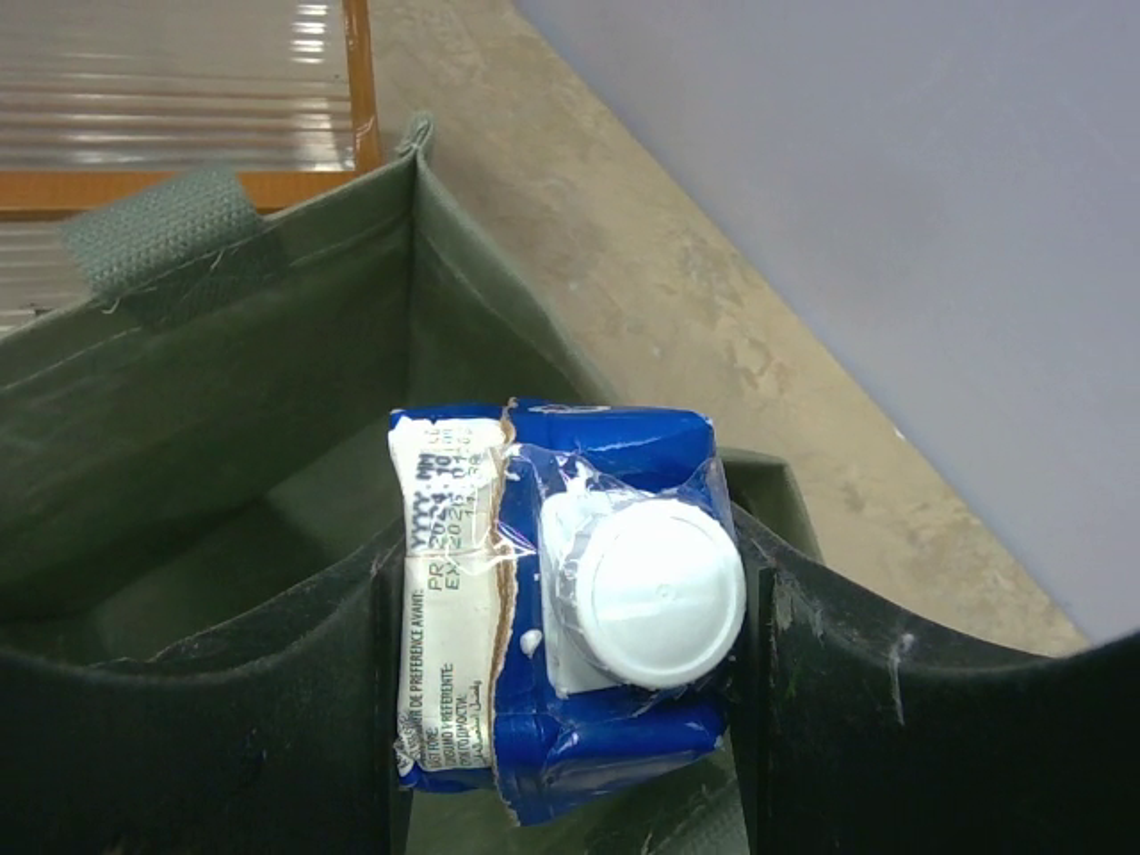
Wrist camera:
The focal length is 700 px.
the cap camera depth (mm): 102
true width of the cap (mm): 26
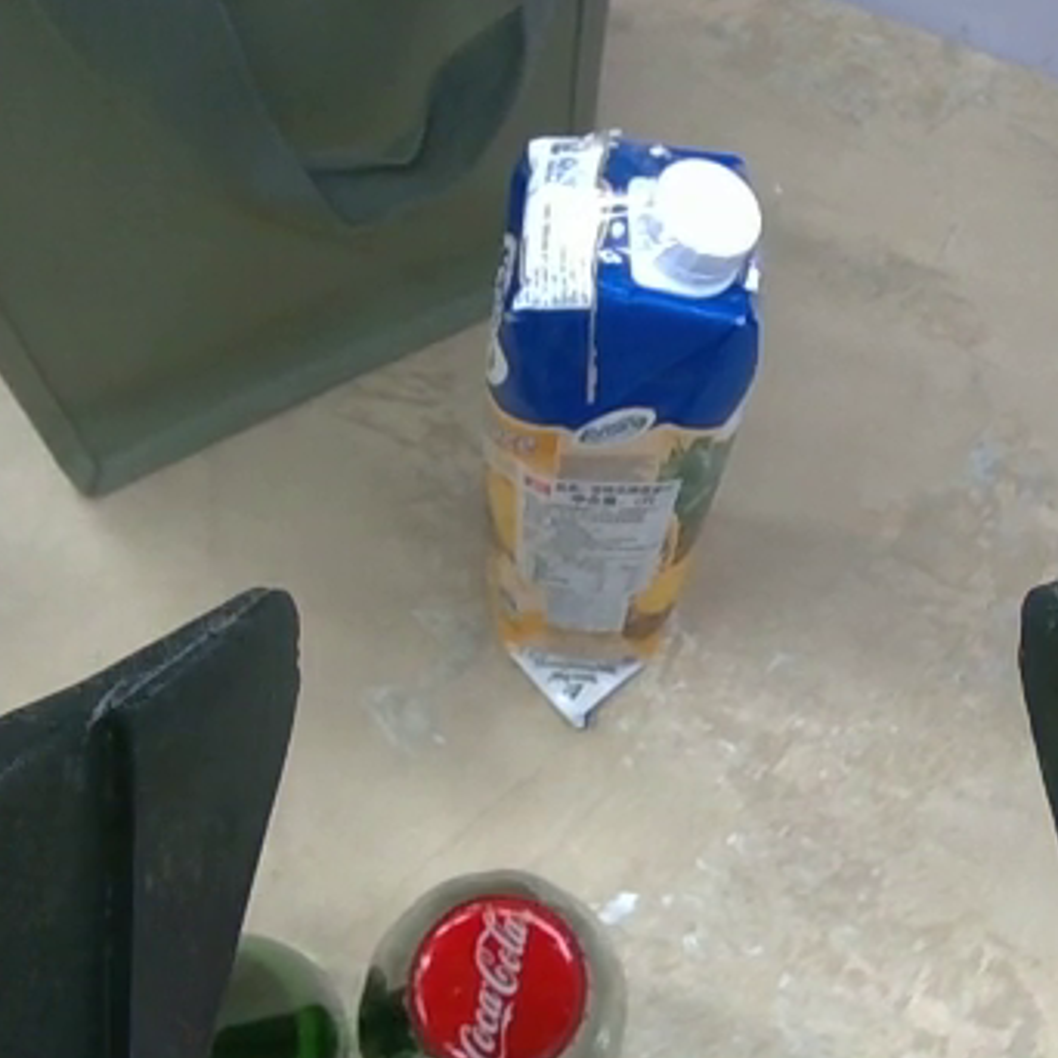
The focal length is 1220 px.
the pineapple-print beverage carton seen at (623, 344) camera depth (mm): 305
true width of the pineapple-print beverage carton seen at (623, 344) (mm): 69
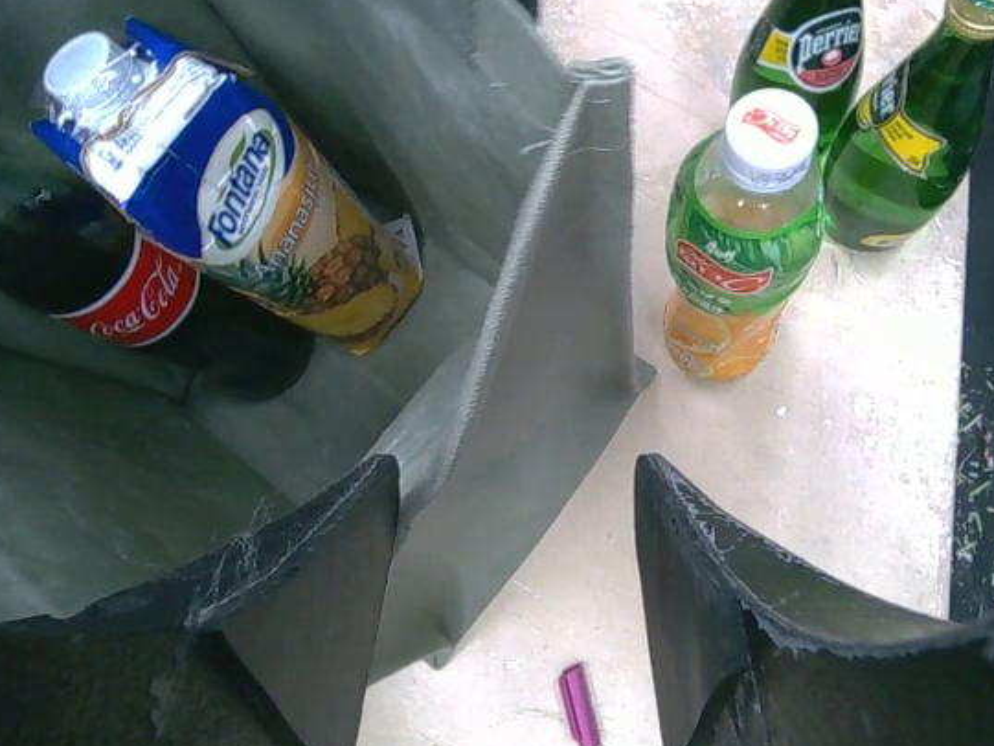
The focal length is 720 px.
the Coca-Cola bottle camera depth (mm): 295
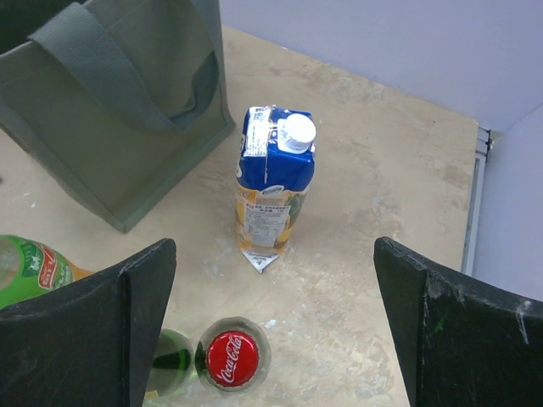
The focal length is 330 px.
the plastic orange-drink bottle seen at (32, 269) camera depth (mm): 271
